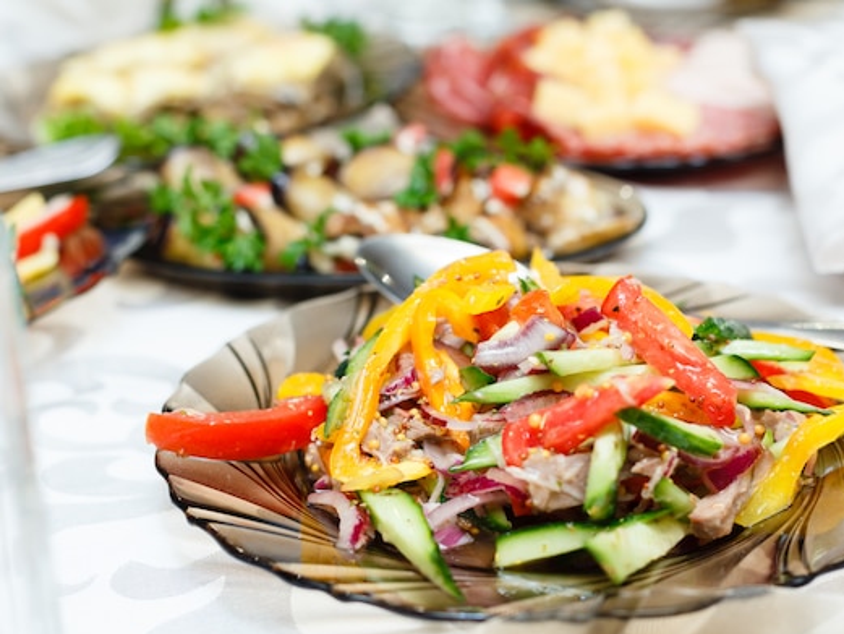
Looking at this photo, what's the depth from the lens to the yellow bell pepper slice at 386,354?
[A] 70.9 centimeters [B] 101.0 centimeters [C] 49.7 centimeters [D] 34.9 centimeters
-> C
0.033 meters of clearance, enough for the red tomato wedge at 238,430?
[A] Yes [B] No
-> A
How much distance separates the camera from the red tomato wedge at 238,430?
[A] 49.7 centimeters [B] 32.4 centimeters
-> A
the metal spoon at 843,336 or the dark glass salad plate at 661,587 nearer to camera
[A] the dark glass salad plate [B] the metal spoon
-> A
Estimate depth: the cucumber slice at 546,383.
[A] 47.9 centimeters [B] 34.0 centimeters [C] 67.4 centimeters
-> A
